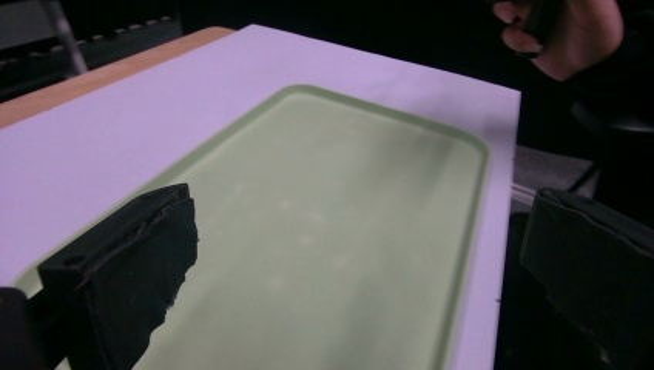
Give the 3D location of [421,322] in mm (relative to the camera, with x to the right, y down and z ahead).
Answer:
(64, 94, 227)

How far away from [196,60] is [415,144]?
359 millimetres

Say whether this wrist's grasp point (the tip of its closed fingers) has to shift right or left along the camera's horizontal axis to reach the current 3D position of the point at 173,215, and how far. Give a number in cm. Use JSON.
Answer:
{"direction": "left", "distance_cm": 4.4}

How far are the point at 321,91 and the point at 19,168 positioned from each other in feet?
1.083

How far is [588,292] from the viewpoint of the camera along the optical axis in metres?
0.069

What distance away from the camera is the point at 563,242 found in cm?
7.4

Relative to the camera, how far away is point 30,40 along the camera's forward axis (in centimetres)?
142.5

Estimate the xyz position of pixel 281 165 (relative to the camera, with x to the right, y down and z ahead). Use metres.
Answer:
(-0.046, -0.020, 0.338)

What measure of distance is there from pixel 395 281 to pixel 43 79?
209.2 cm

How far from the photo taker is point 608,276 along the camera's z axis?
6.5cm

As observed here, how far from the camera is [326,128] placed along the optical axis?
39.7 centimetres

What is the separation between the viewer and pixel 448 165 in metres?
0.359

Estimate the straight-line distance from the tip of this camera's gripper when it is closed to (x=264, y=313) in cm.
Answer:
14.3

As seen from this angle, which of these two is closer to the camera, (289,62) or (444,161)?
(444,161)

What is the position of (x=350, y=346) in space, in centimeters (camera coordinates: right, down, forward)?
(1.5, 10.2, 21.1)

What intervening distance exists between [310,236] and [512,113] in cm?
36.1

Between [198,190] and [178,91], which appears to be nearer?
[198,190]

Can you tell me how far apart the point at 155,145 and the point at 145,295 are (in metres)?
0.324

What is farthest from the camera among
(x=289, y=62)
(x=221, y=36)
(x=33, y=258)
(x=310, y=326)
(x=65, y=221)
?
(x=221, y=36)

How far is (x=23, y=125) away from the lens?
356mm

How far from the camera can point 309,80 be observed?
1.612ft

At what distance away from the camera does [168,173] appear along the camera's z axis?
0.991ft

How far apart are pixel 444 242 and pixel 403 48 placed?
2.767 ft

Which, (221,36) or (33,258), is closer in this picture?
(33,258)

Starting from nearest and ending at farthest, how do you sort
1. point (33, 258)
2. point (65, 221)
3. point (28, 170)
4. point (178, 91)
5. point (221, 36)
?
point (33, 258) < point (65, 221) < point (28, 170) < point (178, 91) < point (221, 36)

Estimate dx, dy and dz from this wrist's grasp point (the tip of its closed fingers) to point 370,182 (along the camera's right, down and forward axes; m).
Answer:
(0.034, -0.010, 0.218)

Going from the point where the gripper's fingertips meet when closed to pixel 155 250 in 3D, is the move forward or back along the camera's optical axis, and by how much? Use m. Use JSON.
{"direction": "back", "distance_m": 0.044}
